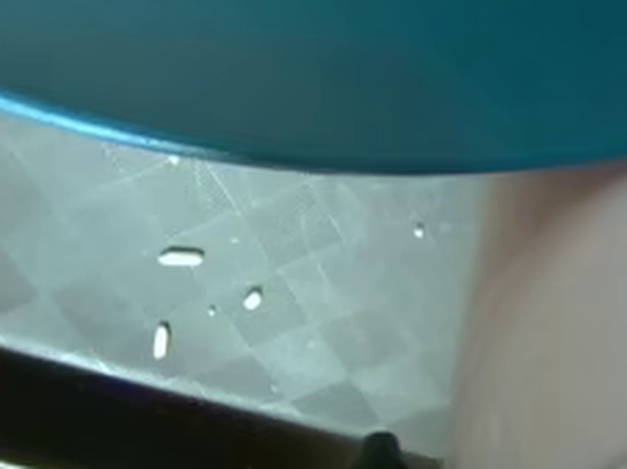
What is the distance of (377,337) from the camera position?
0.510 ft

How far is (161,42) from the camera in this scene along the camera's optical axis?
90mm

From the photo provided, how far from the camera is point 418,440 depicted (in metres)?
0.166

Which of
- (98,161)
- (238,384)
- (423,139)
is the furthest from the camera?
(238,384)

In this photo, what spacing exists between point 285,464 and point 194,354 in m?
0.028

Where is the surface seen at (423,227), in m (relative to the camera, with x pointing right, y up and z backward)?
(0.018, 0.001, -0.143)

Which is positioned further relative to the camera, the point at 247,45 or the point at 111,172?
the point at 111,172

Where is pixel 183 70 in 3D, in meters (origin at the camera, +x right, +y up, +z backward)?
(-0.012, 0.016, -0.088)

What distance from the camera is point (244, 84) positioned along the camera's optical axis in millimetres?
88

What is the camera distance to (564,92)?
82 mm

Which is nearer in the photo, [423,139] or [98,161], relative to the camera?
[423,139]

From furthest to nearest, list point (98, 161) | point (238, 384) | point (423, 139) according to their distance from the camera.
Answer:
point (238, 384) → point (98, 161) → point (423, 139)

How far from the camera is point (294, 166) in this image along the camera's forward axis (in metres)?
0.082

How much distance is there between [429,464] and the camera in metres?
0.167

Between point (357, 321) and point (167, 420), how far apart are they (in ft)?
0.133

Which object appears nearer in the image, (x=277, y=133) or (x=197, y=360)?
(x=277, y=133)

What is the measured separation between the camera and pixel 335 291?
15.2 cm

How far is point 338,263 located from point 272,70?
0.064 metres

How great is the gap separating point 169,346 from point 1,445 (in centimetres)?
3.2

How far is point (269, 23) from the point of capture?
0.094 m

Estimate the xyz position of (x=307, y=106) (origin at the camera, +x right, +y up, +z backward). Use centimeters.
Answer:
(0.0, 1.2, -8.6)

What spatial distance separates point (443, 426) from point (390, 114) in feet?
0.308

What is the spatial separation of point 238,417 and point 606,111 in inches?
4.21
